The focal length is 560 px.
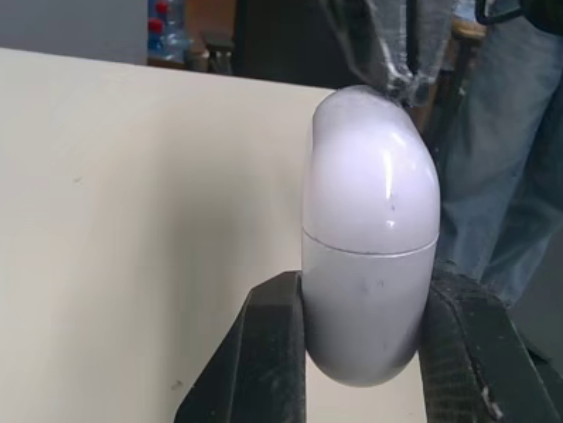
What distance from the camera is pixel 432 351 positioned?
0.253ft

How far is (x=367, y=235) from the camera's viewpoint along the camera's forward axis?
0.074 m

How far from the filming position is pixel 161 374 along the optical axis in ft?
0.714

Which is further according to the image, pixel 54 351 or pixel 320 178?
pixel 54 351

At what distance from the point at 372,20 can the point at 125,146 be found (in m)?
0.334

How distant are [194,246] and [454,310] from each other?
0.773 ft

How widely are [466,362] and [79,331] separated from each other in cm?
19.9

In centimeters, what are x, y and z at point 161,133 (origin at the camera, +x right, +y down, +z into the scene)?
(-8.9, -5.8, 42.8)

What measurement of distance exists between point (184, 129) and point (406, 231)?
15.07 inches

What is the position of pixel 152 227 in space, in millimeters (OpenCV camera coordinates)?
(-70, 9, 310)

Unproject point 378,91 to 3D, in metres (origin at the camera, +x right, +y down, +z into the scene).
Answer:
(0.016, -0.019, 0.090)

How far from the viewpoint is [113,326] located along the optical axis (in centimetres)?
23.8

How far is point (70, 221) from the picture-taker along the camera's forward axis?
304 millimetres

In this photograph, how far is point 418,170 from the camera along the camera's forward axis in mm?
77

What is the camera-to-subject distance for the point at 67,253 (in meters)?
0.279

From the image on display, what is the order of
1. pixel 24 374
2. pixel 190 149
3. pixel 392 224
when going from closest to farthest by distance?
pixel 392 224
pixel 24 374
pixel 190 149

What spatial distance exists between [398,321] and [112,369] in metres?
0.167

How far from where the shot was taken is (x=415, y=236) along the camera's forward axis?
75mm

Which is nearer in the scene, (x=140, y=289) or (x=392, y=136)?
(x=392, y=136)

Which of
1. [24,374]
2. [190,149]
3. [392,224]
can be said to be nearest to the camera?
[392,224]

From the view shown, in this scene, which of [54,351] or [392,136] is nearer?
[392,136]

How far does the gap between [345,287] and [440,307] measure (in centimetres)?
1.4

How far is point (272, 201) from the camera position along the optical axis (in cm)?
35.4
